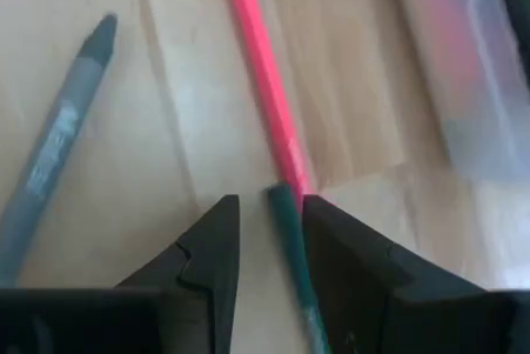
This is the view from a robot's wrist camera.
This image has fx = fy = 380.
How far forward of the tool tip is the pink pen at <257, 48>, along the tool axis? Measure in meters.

The fingertips would draw level with the pink pen at <257, 48> after a forward move of 0.031m.

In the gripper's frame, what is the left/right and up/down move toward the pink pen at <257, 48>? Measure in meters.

In the end effector's frame, pointing the fingers straight at the pink pen at <257, 48> calls for a shift of 0.003m to the left and 0.042m up.

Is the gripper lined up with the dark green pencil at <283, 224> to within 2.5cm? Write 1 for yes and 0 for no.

1

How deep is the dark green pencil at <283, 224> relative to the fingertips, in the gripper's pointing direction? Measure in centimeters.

The forward offset of the dark green pencil at <283, 224> from the gripper's fingertips along the tool axis is 1.0cm.

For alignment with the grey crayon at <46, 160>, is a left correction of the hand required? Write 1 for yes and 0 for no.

1

